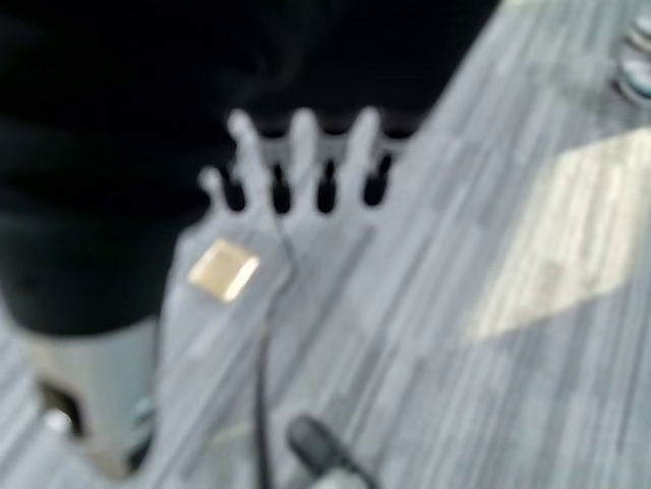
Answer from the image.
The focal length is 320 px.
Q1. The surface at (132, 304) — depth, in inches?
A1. approx. 3.6 inches

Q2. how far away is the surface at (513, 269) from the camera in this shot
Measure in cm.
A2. approx. 61.8 centimeters

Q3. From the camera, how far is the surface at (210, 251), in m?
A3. approx. 0.669 meters

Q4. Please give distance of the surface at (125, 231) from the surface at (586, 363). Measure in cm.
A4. approx. 71.8 centimeters

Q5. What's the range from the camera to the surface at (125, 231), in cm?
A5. approx. 7.3 centimeters

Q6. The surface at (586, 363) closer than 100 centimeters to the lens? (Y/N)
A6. Y

